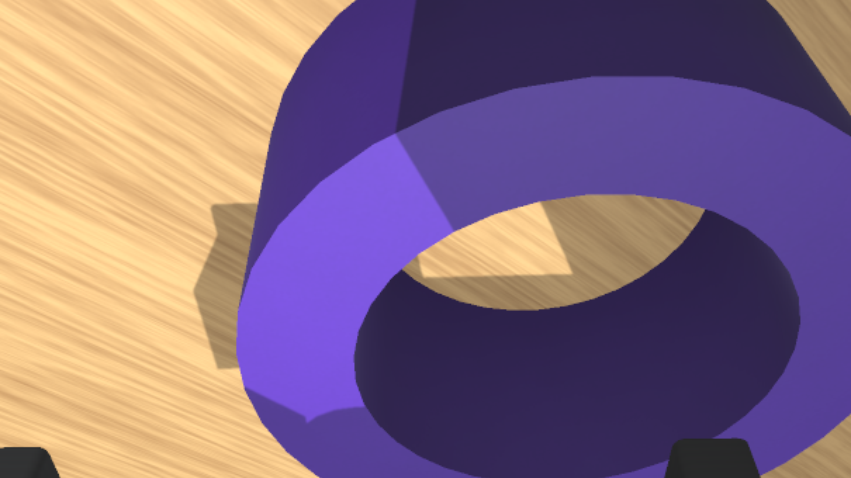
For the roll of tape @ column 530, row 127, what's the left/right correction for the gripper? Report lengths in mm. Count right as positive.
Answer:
22
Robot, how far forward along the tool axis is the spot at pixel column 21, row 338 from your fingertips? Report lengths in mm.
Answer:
79
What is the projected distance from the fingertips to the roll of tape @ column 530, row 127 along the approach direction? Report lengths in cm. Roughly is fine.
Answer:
3
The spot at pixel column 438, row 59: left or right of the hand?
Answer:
right
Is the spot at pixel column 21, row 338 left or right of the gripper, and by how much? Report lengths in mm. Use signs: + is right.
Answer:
-91
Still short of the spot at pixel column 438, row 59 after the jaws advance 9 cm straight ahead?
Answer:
Nope
